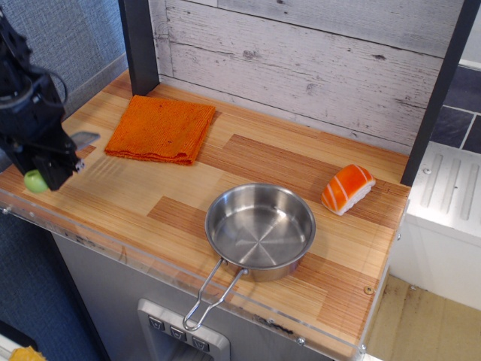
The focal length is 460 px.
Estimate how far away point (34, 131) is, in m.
0.38
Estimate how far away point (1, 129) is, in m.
0.40
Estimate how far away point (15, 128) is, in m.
0.37
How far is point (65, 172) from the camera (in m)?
0.43
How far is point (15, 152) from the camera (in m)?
0.41
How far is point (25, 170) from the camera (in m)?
0.43
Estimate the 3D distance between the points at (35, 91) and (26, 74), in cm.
2.0
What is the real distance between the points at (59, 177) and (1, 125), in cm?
7.1
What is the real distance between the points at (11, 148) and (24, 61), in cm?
9.2
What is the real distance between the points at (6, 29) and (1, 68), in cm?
2.8
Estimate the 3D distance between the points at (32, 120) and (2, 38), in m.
0.08
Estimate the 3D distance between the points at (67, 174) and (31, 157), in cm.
3.6
